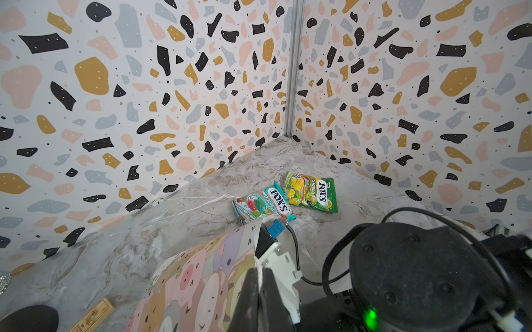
Question: If you stood where the camera is, facing the same way, which way, left or right, would you turn your head to look straight at the small yellow card at 104,308?
Answer: left

Question: A sideways reach starts at the green packet at 309,191 and ends at the small yellow card at 104,308. Which image direction is that, right or left?
Answer: left

Question: If fog creeps into the image from the top edge, which of the green packet at 309,191 or the small yellow card at 104,308 is swallowed first?
Answer: the green packet

Question: If the rule is 'grab the green packet at 309,191 unless it is farther from the camera than the small yellow card at 104,308', should the green packet at 309,191 be grabbed?
Answer: no

Question: If you crop this photo from the top edge downward, is the small yellow card at 104,308 the last of the two to be cut away, compared with the green packet at 309,191?
Answer: yes

